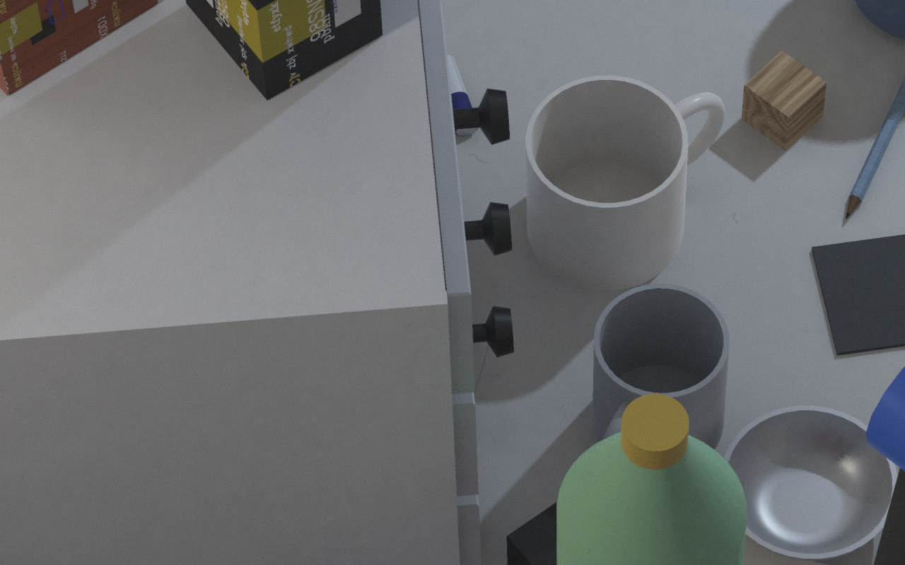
**Which has the larger depth value, the surface at (389, 273) or the mug at (661, 358)?**
The mug at (661, 358)

**What's the as-the-crow-flies distance from the surface at (146, 308) to the bowl at (811, 482)?**
0.45 meters

**Give the depth of the surface at (542, 216) relative to the camera.**
2.03 meters

**what is distance of the bowl at (811, 482) to the camera**
1.98 meters

